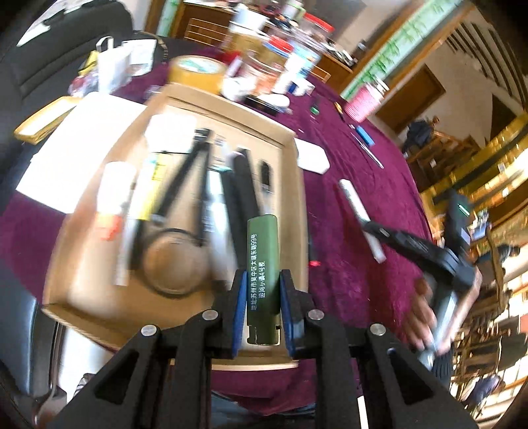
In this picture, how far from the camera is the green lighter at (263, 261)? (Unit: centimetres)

11.7 cm

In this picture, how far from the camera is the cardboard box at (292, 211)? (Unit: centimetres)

22.9 cm

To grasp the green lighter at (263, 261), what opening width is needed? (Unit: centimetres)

1.7 cm

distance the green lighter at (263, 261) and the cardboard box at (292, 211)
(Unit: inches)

4.8 in

